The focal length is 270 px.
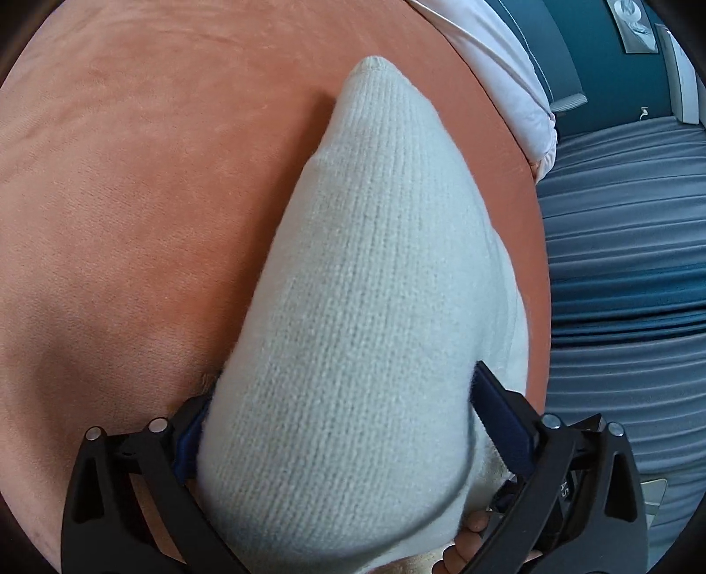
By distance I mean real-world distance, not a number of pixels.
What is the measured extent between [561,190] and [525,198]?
1176 millimetres

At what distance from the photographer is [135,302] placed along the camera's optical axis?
0.078 m

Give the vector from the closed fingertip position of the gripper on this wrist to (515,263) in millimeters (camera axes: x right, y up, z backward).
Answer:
(318, 83, -335)

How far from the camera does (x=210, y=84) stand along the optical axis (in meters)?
0.100

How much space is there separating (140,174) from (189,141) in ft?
0.093

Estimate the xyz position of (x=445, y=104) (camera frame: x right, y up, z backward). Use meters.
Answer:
(0.138, 0.274, -0.323)

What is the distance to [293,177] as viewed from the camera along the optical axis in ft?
0.444

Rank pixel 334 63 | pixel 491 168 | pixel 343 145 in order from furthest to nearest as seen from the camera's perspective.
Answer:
pixel 491 168 → pixel 334 63 → pixel 343 145

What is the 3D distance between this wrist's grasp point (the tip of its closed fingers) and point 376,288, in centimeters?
6.3

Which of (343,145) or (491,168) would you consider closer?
(343,145)

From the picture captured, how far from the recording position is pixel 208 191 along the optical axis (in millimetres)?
102

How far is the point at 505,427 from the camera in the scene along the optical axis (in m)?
0.076

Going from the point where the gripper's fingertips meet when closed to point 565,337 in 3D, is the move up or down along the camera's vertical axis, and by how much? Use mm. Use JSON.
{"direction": "down", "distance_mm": 240}

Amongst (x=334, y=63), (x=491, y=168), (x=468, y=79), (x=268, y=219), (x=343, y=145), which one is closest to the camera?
(x=343, y=145)

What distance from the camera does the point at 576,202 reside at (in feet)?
4.239

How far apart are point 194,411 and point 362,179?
101mm

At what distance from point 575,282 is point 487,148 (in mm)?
1271

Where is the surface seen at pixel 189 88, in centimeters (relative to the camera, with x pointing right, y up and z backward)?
(-8.4, 10.3, -9.2)

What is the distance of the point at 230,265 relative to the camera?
0.109 metres

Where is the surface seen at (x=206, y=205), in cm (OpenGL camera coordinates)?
(-6.4, 3.5, -10.1)

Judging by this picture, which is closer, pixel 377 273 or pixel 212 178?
pixel 377 273

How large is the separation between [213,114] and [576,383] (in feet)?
5.372

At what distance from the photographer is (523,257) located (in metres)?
0.544

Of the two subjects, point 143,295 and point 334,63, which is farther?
point 334,63

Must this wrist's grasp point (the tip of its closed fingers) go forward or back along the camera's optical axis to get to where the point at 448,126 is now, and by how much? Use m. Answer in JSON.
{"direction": "forward", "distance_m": 0.175}

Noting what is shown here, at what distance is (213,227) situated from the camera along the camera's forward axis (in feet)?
0.341

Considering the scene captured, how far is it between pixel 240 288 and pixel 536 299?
76.8 centimetres
